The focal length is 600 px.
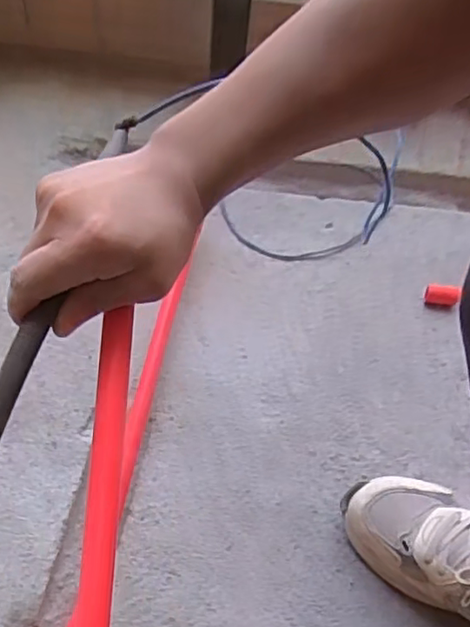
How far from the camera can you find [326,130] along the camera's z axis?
0.399 m

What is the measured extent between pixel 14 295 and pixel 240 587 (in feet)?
1.295

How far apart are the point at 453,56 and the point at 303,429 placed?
0.394 meters

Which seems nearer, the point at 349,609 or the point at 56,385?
the point at 349,609

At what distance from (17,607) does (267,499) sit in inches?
11.14

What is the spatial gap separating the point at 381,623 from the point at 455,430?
22.9 centimetres

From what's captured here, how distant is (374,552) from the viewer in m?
0.581

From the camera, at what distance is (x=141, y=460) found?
2.097ft

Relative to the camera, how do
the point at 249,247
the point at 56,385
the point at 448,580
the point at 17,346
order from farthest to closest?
the point at 249,247 > the point at 56,385 > the point at 448,580 > the point at 17,346

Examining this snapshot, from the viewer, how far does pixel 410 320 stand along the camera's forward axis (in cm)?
77.1

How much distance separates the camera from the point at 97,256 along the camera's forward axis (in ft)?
1.080

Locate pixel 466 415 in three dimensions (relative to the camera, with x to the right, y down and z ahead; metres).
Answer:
(0.251, 0.121, 0.704)

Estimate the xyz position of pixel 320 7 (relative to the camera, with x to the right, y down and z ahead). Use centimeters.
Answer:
(4.1, -15.8, 38.6)

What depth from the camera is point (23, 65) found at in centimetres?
91.7

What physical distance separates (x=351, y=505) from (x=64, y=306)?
387mm

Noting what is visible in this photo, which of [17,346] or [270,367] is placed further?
[270,367]

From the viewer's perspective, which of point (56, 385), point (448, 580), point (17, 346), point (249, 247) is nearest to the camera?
point (17, 346)

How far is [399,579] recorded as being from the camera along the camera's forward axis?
1.871 ft

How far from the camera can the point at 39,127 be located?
0.865 meters

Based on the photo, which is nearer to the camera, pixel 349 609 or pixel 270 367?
pixel 349 609

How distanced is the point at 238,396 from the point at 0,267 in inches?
13.55

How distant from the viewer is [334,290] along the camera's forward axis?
782 millimetres

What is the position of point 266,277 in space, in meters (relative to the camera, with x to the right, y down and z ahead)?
(0.033, -0.034, 0.786)
